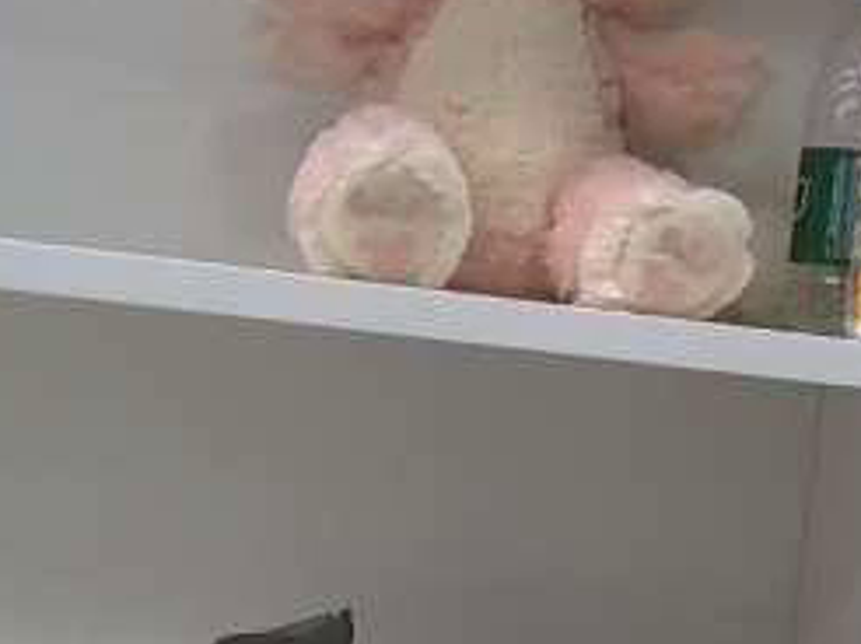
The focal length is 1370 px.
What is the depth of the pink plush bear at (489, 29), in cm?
63.8
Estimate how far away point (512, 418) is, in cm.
75.5
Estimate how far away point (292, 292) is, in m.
0.500
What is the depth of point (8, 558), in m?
0.720
